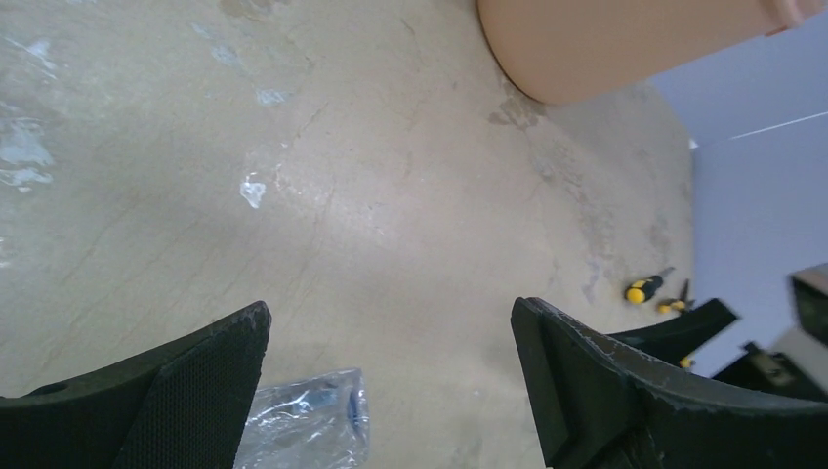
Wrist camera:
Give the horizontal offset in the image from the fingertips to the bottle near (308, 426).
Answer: Probably 6.5 cm left.
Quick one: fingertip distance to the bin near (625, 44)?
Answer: It's 34.4 cm.
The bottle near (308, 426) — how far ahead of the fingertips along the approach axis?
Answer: Roughly 0.9 cm ahead of the tips.
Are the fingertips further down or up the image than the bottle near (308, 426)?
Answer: In the image, the fingertips appear further up.
